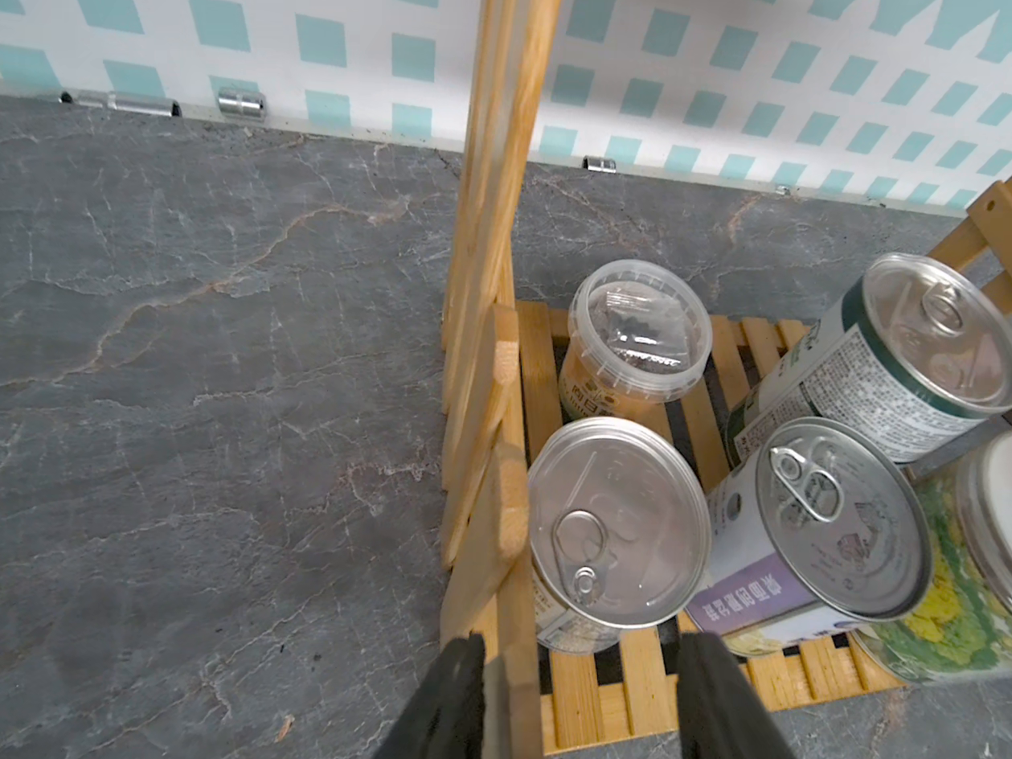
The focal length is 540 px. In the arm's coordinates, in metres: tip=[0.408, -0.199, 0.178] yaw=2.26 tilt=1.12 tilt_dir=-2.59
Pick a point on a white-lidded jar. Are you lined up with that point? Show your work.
White-lidded jar: at (638, 320)
Spot straight below the gripper: (469, 732)
Offset right in the image ≈ 0.054 m
Offset up in the image ≈ 0.152 m
Image right, in the arm's axes = (cos(yaw), sin(yaw)) = (cos(2.26), sin(2.26)) = (-0.636, 0.772)
Image up, in the arm's axes = (-sin(yaw), cos(yaw)) = (-0.772, -0.636)
Move = offset right × image right + offset up × image up = 0.054 × (-0.636, 0.772) + 0.152 × (-0.772, -0.636) = (-0.152, -0.055) m
New position = tip + move = (0.408, -0.199) + (-0.152, -0.055) = (0.256, -0.254) m
Distance to move = √((-0.152)² + (-0.055)²) = 0.162 m
Lined up (within 0.02 m)? 0.162 ≥ 0.02, so no
